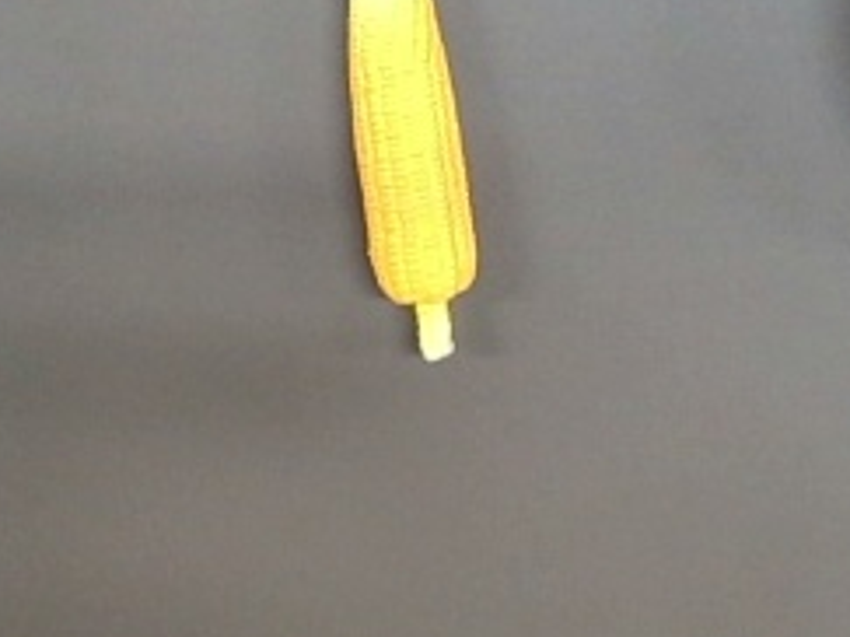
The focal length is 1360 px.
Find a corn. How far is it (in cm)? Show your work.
Pixel: (397, 54)
Edges: (354, 143), (458, 129)
Apparent span = √((458 - 354)² + (143 - 129)²) = 105 px
True span ≈ 4.8 cm
Distance = focal length × true span / apparent span = 1360 × 4.8 / 105 = 62.2 cm
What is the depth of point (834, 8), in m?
0.632
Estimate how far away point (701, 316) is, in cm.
66.1
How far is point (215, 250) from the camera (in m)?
0.670
